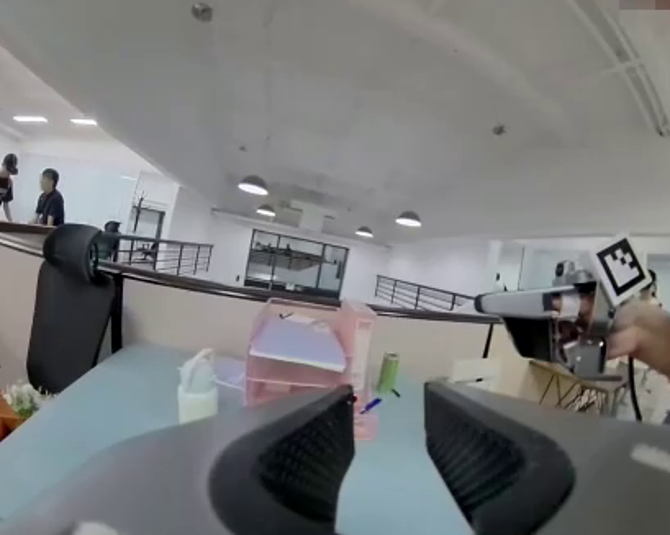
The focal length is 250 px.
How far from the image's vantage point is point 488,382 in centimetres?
103.3

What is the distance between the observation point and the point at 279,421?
0.067 meters

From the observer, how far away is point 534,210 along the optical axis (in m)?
3.082

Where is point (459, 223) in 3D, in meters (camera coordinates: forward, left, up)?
(4.653, -2.578, 0.944)

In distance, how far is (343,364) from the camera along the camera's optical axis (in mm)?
472

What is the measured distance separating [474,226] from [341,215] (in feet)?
12.983

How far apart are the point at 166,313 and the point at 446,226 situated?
5.274m

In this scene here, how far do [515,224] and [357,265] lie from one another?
4470 mm

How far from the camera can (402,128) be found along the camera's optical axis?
3577mm

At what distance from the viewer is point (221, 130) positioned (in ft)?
13.080

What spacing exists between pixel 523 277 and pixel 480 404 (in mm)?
6040

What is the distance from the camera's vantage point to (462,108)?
2.758 meters

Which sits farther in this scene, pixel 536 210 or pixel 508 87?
pixel 536 210

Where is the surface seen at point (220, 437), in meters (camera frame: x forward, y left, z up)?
(0.057, 0.032, -0.044)

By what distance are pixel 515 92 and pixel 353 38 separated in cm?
205.5

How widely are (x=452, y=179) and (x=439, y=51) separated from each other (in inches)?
121.92

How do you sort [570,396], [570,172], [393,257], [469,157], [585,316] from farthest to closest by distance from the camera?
[393,257] > [469,157] > [570,172] > [570,396] > [585,316]

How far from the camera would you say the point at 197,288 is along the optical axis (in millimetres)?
914

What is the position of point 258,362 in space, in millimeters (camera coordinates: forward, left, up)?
(565, 186, -223)

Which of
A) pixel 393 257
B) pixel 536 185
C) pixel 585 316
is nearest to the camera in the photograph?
pixel 585 316

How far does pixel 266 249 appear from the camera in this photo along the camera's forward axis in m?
7.203

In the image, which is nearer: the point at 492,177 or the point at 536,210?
the point at 536,210

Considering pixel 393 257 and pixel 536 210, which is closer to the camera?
pixel 536 210
